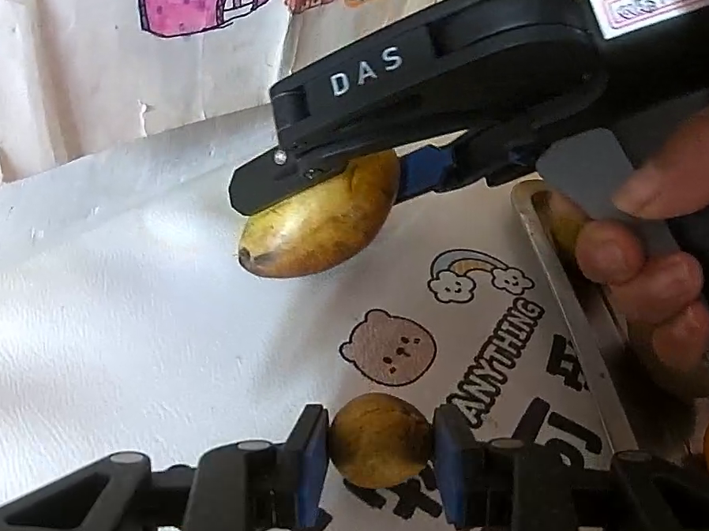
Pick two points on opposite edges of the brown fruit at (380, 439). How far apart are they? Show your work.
Actual span ≈ 2.4 cm
Endpoints: (380, 393), (380, 487)
Span in pixels = 487 − 393 = 94 px
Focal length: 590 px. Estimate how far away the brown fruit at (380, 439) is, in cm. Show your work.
Distance from the camera = focal length × actual span ÷ span in pixels = 590 × 2.4 ÷ 94 = 15.1 cm
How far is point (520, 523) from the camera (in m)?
0.074
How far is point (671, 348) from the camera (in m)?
0.152
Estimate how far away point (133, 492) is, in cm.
8.3
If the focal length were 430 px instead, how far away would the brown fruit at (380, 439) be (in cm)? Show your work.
Distance from the camera = focal length × actual span ÷ span in pixels = 430 × 2.4 ÷ 94 = 11.0 cm
